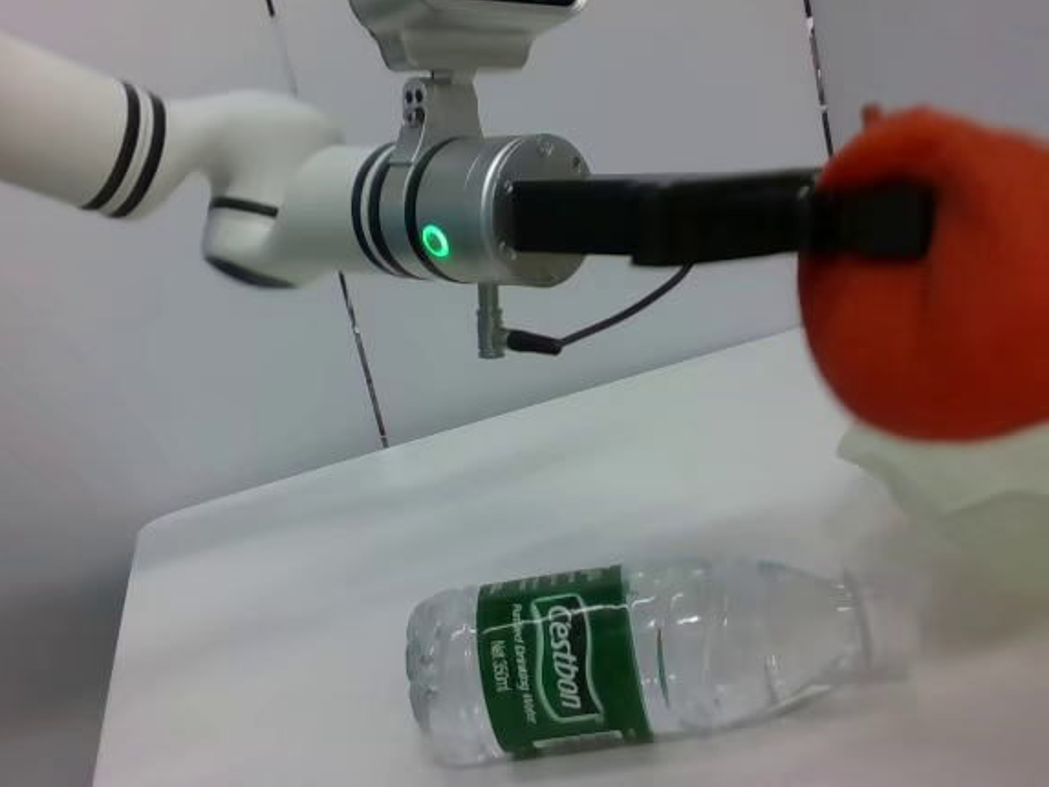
Find the true width of the bottle seen at (x=628, y=654). Round it. Say it as you would aloud. six centimetres
So how long's the bottle seen at (x=628, y=654)? Round it. Say it as you would aloud. eighteen centimetres
